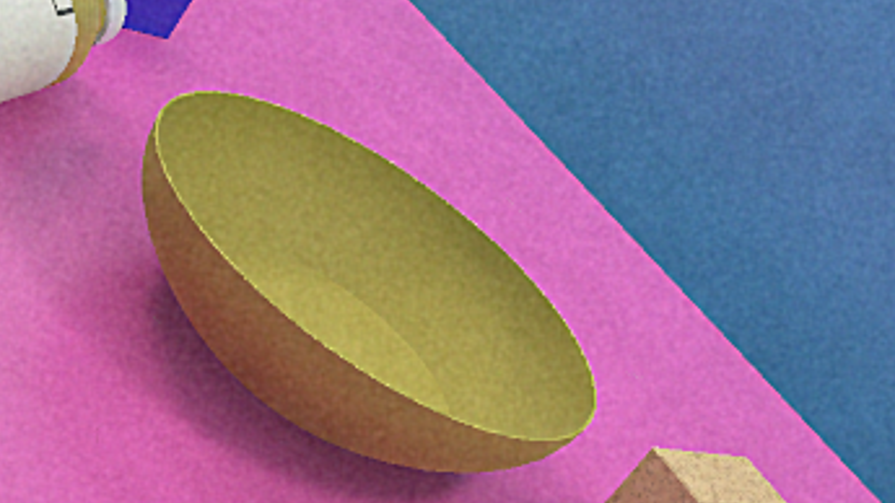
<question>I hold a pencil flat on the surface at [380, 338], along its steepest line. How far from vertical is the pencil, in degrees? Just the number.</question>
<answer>90</answer>
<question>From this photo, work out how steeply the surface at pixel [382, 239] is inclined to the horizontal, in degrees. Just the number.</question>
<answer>49</answer>
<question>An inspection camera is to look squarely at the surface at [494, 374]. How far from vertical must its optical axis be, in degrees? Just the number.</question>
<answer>44</answer>
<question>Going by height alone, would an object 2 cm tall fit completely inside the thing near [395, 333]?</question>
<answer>yes</answer>
